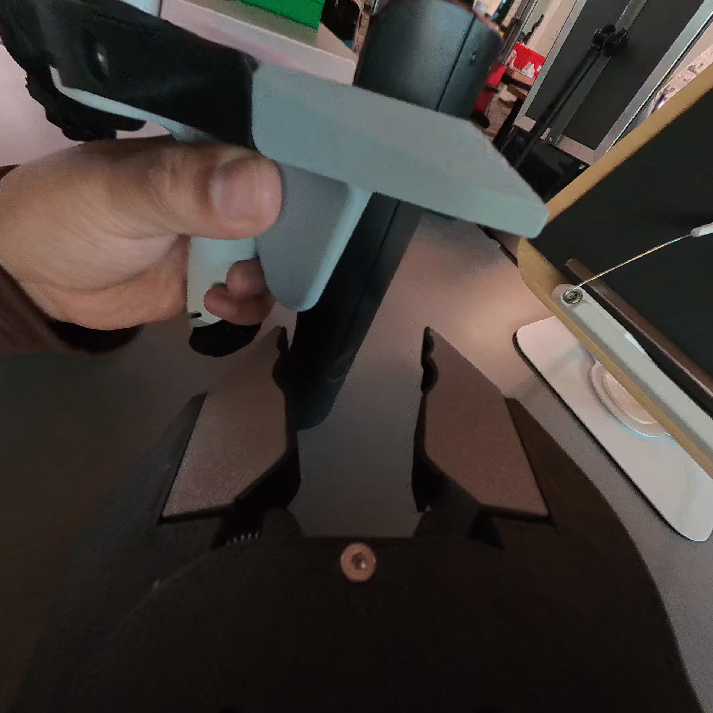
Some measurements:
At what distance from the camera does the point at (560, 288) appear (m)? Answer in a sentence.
Measured from the camera, the point at (560, 288) is 0.227 m away.
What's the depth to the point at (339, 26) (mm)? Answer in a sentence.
In this image, the depth of the point at (339, 26) is roughly 3208 mm.
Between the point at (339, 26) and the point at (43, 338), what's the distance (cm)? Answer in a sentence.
Measured in 3D, the distance from the point at (339, 26) to the point at (43, 338) is 468.4 cm.
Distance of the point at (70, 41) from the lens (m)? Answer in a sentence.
From the lens, the point at (70, 41) is about 0.064 m away.
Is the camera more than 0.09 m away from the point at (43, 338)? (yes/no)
yes
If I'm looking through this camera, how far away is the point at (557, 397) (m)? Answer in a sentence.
In this image, the depth of the point at (557, 397) is roughly 0.293 m.
